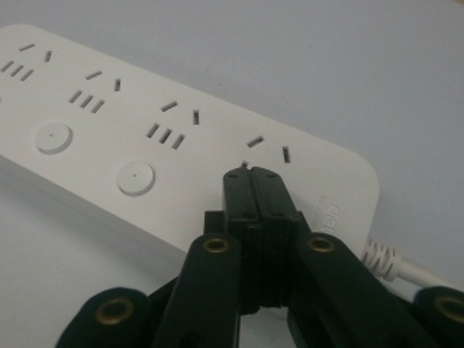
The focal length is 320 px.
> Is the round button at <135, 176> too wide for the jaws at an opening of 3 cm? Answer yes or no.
no
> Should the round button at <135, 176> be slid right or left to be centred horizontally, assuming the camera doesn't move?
right
